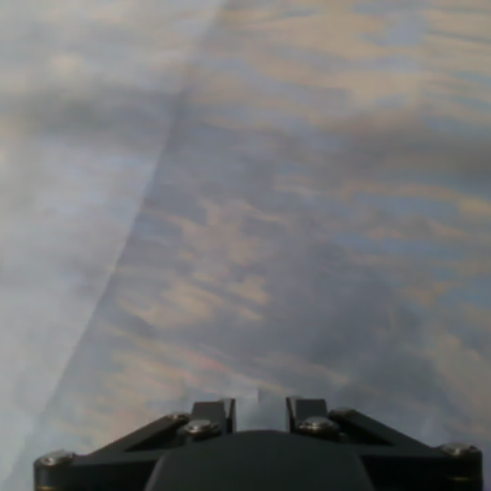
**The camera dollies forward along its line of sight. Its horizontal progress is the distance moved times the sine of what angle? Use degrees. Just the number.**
10

